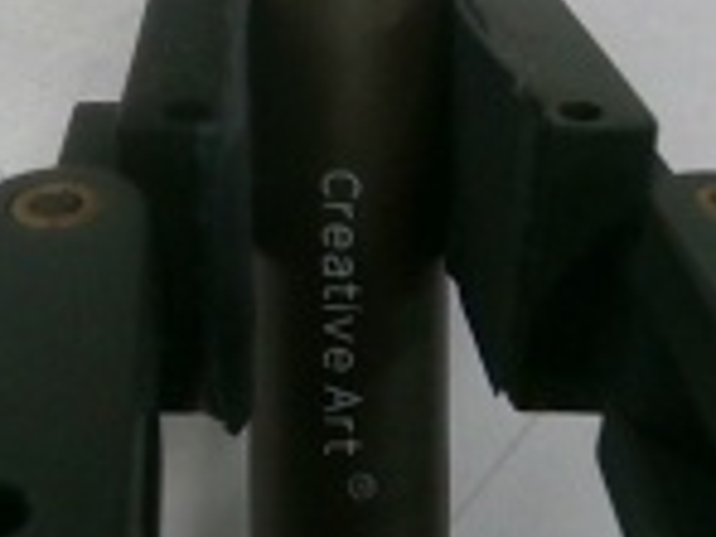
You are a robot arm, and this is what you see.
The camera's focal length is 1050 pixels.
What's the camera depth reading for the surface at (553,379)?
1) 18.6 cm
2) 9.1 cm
2) 9.1 cm
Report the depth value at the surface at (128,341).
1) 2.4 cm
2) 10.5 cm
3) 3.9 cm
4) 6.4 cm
4) 6.4 cm
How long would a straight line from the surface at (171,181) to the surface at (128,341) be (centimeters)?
1.8 cm
